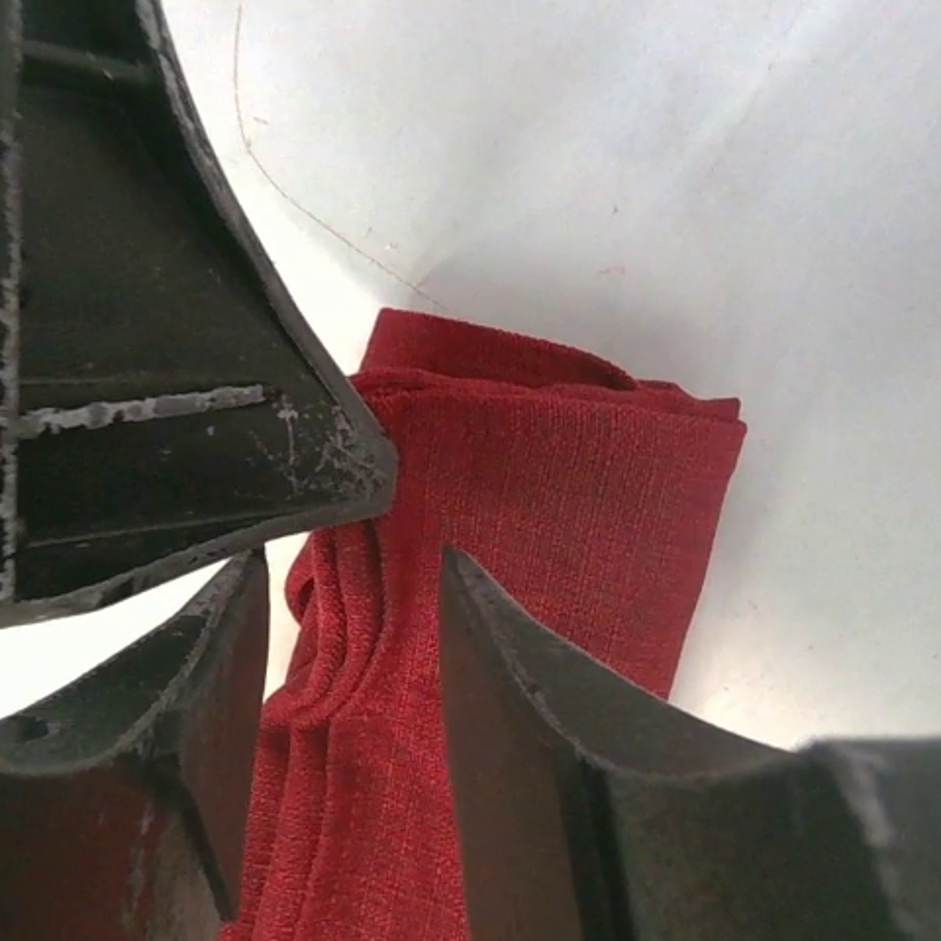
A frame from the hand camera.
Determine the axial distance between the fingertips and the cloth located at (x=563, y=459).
2.9 centimeters

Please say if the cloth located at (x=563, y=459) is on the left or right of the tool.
right

